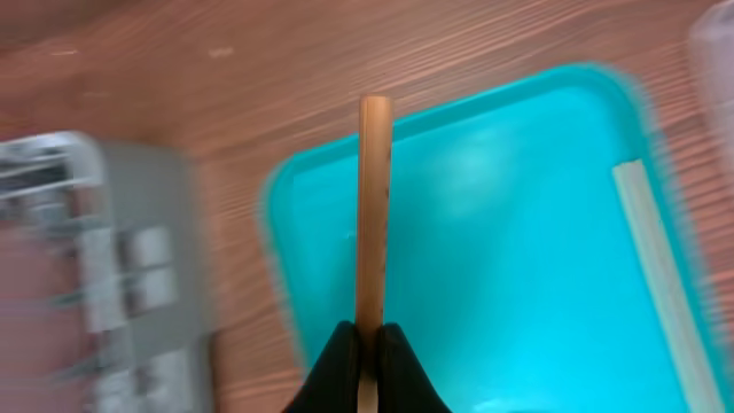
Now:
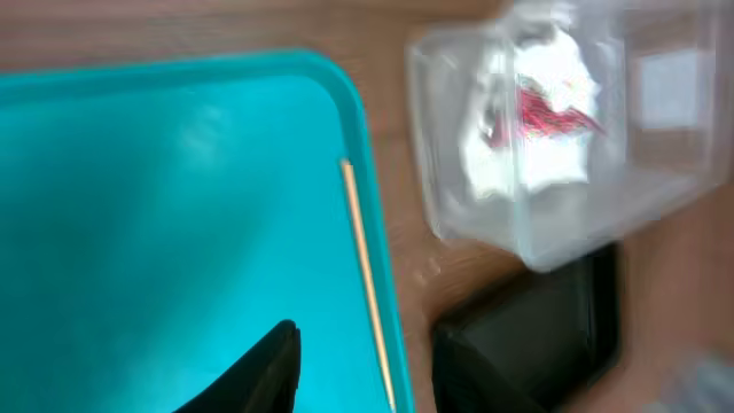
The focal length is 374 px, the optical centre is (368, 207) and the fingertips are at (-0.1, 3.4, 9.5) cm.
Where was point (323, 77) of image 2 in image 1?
[591, 86]
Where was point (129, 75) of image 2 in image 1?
[423, 117]
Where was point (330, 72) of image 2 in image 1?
[599, 79]
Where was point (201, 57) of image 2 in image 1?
[475, 93]
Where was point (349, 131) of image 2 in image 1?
[626, 131]
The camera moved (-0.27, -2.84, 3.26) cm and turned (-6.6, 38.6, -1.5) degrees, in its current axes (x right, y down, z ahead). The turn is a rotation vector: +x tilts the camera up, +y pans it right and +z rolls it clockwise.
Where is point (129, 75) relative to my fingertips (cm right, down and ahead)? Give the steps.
In image 1: (423, 117)
Lens distortion: small
Corrected for the turn = (423, 117) rotated by (6.6, -38.6, 1.5) degrees = (150, 49)
Shift in y = 49 - 75 = -26 px
Pixels from centre = 49 - 207 = -158 px
Depth = (focal length * move down - pixels from centre * move ahead) / shift = (374 * (-2.84) - (-158) * 3.26) / (-26) = (-1062.16 - (-515.08)) / (-26) = -547.08 / (-26) = 21.0 cm
Right of the camera ≈ -13.6 cm
Down from the camera ≈ -7.5 cm
From the fingertips = (right, down, depth) - fingertips = (-13.6, -7.5, 21.0) - (-0.1, 3.4, 9.5) = (-13.5, -10.9, 11.5) cm
Between the fingers? no
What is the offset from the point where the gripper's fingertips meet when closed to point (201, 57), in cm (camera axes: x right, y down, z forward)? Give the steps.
In image 1: (475, 93)
Lens distortion: small
Corrected for the turn = (475, 93) rotated by (6.6, -38.6, 1.5) degrees = (215, 36)
Shift in y = 36 - 57 = -21 px
Pixels from centre = 36 - 207 = -171 px
Depth = (focal length * move down - pixels from centre * move ahead) / shift = (374 * (-2.84) - (-171) * 3.26) / (-21) = (-1062.16 - (-557.46)) / (-21) = -504.7 / (-21) = 24.0 cm
Right of the camera = (x - centre x) * depth / focal length = (201 - 368) * 24.0 / 374 = -10.7 cm
Down from the camera = (y - centre y) * depth / focal length = (57 - 207) * 24.0 / 374 = -9.6 cm
From the fingertips = (right, down, depth) - fingertips = (-10.7, -9.6, 24.0) - (-0.1, 3.4, 9.5) = (-10.6, -13.0, 14.5) cm
Between the fingers? no
